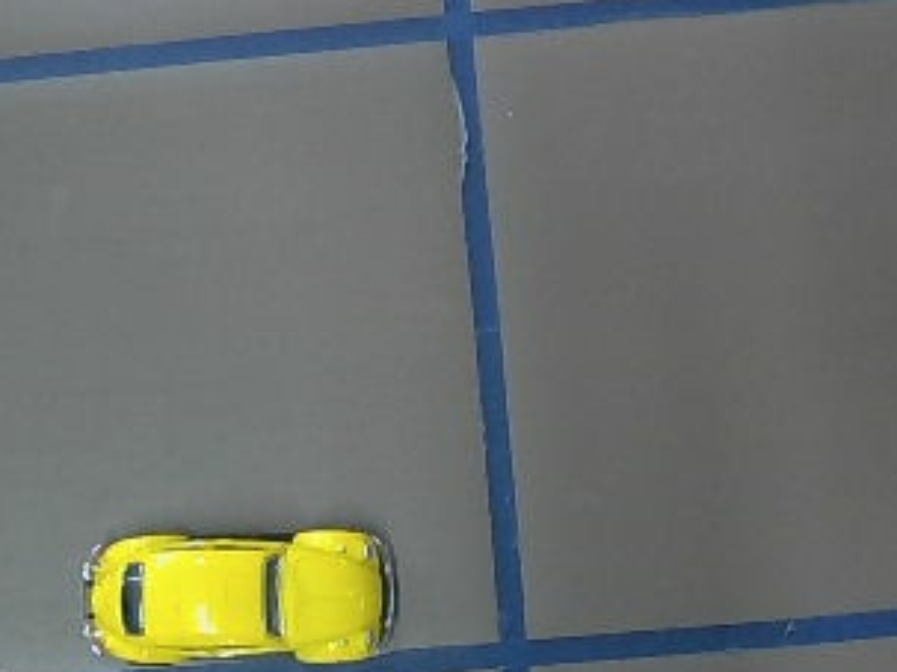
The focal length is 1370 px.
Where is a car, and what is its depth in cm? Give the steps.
Pixel: (173, 599)
Endpoints: (86, 600), (394, 595)
Span in the image = √((394 − 86)² + (600 − 595)²) = 308 px
Actual span ≈ 11.1 cm
Distance = focal length × actual span / span in the image = 1370 × 11.1 / 308 = 49.4 cm
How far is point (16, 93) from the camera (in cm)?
52.9
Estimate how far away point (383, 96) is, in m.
0.52
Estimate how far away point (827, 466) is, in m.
0.51
